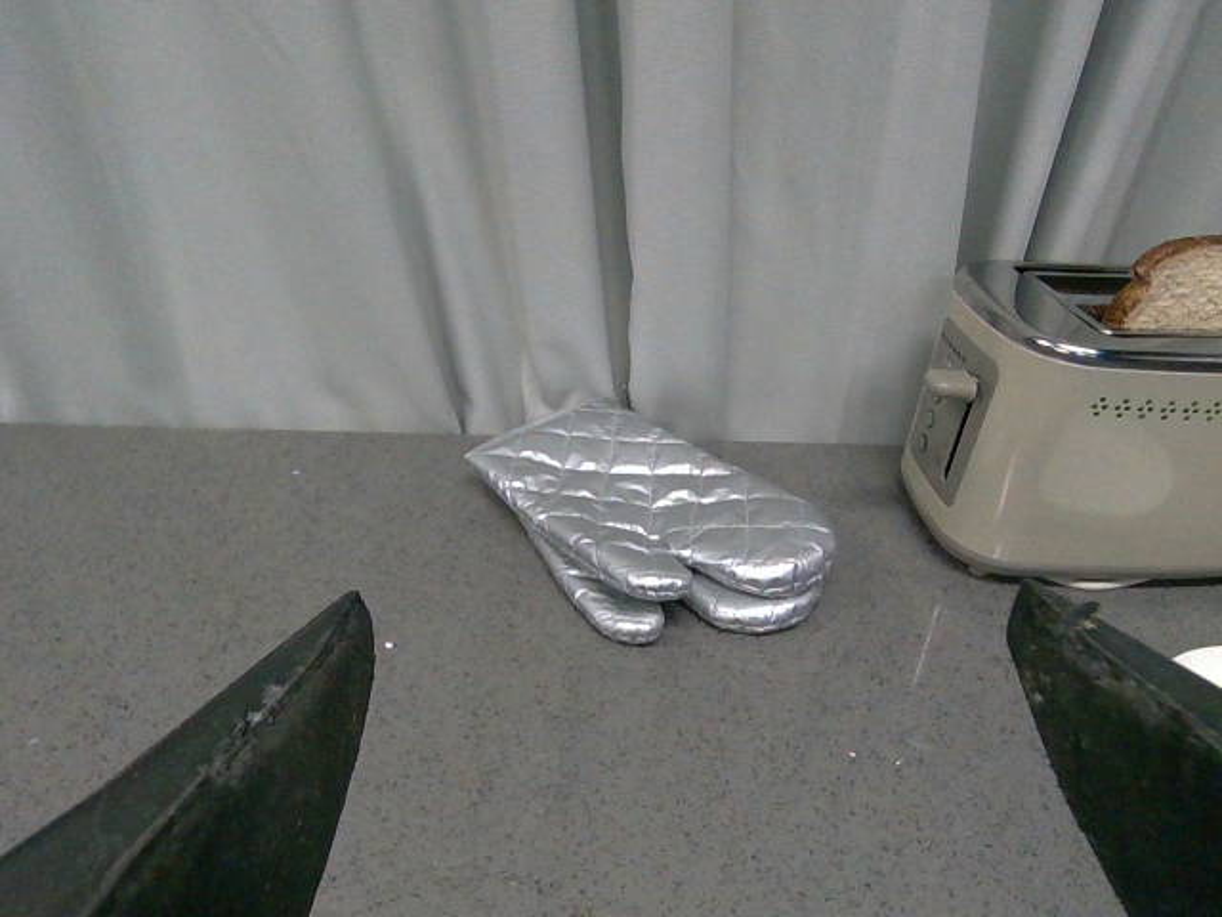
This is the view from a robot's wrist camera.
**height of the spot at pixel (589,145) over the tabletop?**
~0.248 m

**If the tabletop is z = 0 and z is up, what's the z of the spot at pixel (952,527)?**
~0.037 m

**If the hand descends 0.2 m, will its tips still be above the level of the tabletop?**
Yep

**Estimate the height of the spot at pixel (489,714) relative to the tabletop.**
~0.000 m

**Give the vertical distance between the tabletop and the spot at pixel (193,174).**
~0.220 m

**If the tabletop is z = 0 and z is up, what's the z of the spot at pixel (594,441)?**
~0.038 m

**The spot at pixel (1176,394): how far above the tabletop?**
~0.162 m

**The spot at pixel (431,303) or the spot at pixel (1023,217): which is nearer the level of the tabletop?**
The spot at pixel (431,303)

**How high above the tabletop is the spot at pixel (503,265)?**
~0.154 m

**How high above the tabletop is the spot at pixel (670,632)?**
~0.000 m

